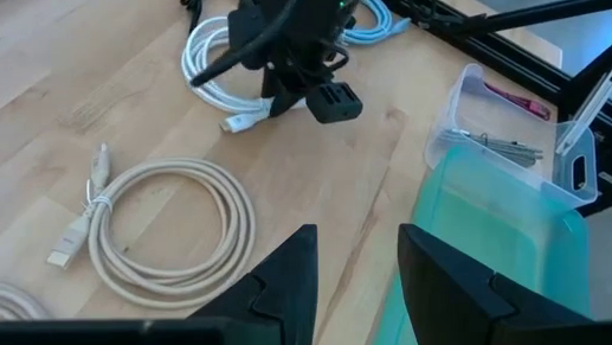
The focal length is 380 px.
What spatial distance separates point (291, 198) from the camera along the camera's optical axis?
41.9cm

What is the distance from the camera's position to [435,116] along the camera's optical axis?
0.54 meters

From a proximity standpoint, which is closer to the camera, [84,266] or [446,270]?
[446,270]

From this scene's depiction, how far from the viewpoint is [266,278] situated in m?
0.07

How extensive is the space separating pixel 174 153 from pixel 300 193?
14.0cm

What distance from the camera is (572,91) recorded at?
2.001 ft

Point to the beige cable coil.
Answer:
[169, 231]

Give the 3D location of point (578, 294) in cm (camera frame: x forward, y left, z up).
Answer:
(39.0, -28.7, -12.9)

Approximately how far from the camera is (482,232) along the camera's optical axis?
1.510 ft

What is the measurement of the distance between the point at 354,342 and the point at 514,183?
0.881ft

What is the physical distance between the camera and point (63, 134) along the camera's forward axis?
0.39 m

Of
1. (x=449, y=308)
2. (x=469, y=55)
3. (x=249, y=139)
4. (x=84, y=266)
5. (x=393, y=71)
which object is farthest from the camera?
(x=469, y=55)

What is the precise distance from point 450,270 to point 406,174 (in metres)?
0.41

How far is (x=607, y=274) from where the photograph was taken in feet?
5.29

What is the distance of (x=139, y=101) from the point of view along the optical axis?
42.9cm

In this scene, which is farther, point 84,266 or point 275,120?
point 275,120

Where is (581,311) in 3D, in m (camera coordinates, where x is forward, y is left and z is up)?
(0.375, -0.280, -0.141)

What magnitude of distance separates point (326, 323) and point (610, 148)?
616mm
